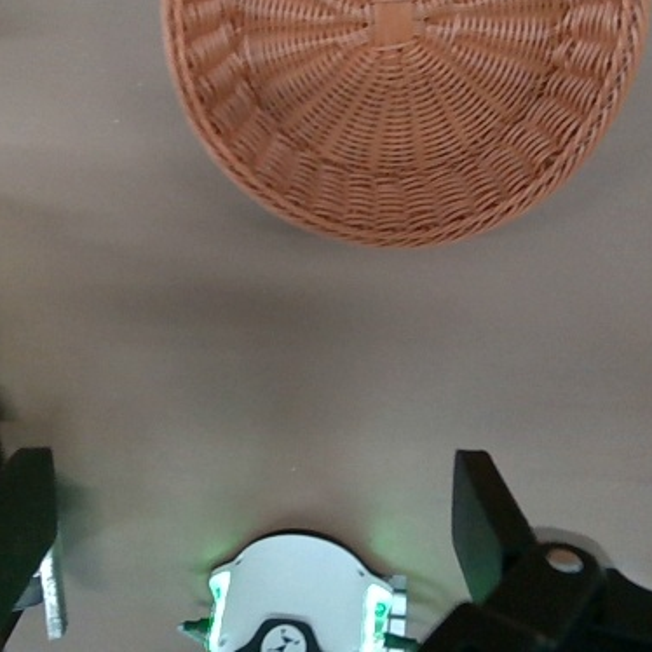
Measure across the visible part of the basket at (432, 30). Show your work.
Real size: about 29.0 cm
Edges: (166, 30), (645, 30)
Size in the image = 645 - 166 = 479 px
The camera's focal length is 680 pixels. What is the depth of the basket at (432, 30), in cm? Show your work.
Depth = focal length * real size / size in the image = 680 * 29.0 / 479 = 41.2 cm
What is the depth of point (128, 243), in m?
0.562
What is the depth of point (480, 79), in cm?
46.0
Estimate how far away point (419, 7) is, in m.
0.444
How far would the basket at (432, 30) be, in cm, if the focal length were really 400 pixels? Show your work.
Depth = focal length * real size / size in the image = 400 * 29.0 / 479 = 24.2 cm
